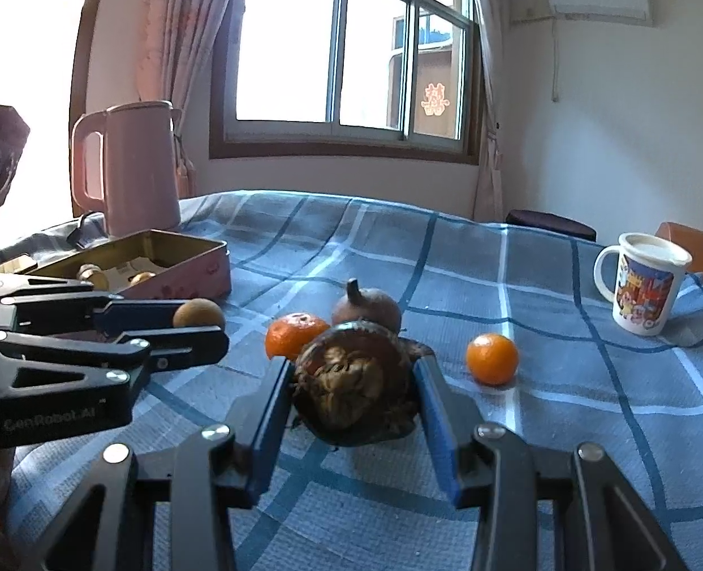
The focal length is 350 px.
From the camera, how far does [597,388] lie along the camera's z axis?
0.691ft

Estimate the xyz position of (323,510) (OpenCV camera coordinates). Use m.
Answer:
(-0.013, 0.103, 0.134)

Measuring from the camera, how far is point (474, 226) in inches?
17.97

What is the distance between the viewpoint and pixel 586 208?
2.005 metres

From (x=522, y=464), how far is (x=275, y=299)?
0.946ft

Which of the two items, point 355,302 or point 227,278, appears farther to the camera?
point 227,278

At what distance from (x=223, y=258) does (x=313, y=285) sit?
0.314 ft

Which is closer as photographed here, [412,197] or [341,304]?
[341,304]

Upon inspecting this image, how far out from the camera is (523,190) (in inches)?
93.03

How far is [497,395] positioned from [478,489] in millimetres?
165

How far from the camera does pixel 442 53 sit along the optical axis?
6.293ft

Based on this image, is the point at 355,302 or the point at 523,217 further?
the point at 523,217

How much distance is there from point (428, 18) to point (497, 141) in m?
1.016

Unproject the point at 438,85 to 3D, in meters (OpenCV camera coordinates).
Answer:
(0.585, -1.344, 2.002)

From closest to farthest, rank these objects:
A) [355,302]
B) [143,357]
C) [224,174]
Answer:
1. [143,357]
2. [355,302]
3. [224,174]

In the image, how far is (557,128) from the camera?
2.008m

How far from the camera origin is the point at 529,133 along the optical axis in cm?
219.2

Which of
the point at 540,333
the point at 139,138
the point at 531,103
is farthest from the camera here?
the point at 531,103

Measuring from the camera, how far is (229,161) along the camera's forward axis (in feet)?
4.075

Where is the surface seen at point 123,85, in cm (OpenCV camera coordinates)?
(-79.3, -68.6, 85.3)

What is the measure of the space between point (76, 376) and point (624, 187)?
2.632 meters

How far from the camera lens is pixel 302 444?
0.563 ft

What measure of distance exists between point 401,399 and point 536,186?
2688mm
